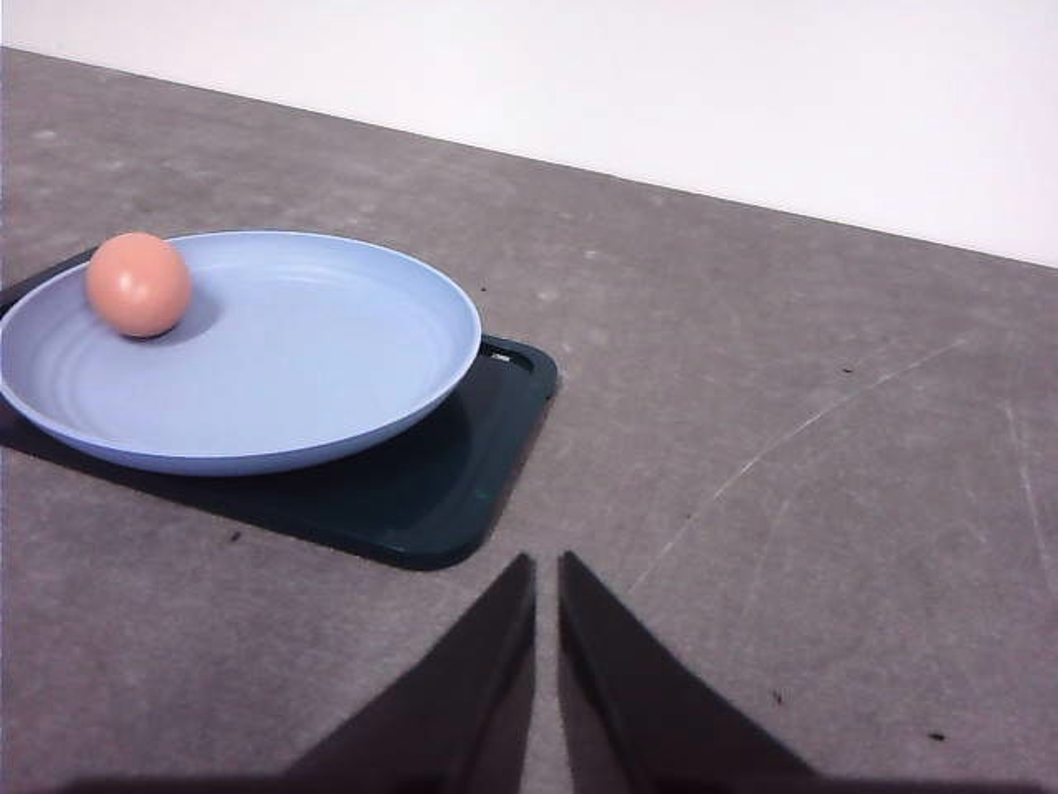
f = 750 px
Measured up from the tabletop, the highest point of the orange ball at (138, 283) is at 0.047 meters.
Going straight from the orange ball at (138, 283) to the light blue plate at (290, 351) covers 0.070 meters.
